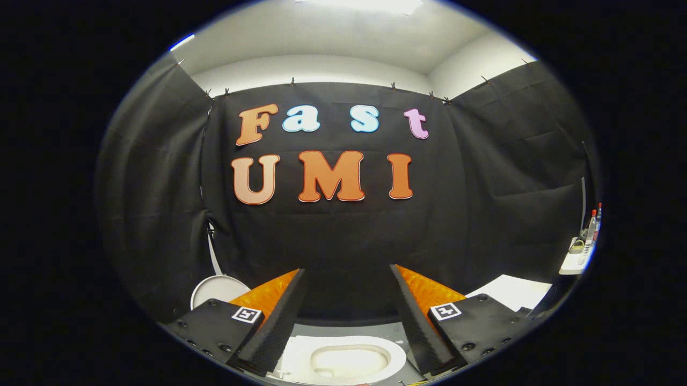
Let me know whether the point at (432, 261) is farther from the camera than 90in. nope
From the camera's point of view, is the point at (329, 317) more than 100in away? nope
If I'm looking through this camera, how far away is the point at (344, 271)? roughly 42.5in
